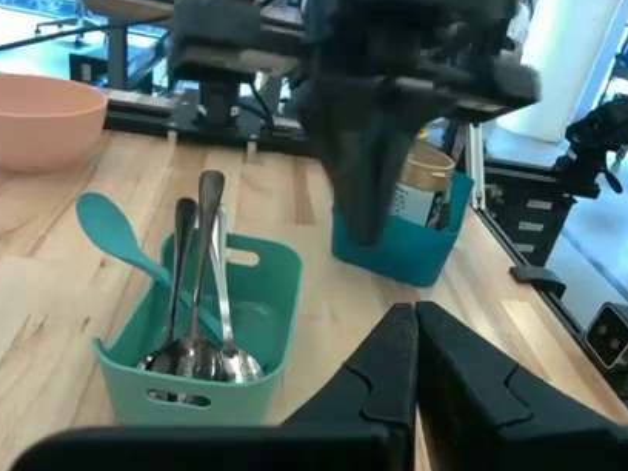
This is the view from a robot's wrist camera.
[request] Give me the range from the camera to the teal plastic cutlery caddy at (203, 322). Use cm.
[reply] 35.8 centimetres
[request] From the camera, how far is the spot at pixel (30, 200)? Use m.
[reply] 0.513 metres
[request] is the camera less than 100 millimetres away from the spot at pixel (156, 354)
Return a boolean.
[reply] false
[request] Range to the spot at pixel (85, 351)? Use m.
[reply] 0.351 metres
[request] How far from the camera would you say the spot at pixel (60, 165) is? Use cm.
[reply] 56.5 centimetres
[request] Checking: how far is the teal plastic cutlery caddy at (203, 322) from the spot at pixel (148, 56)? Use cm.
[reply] 261.5 centimetres
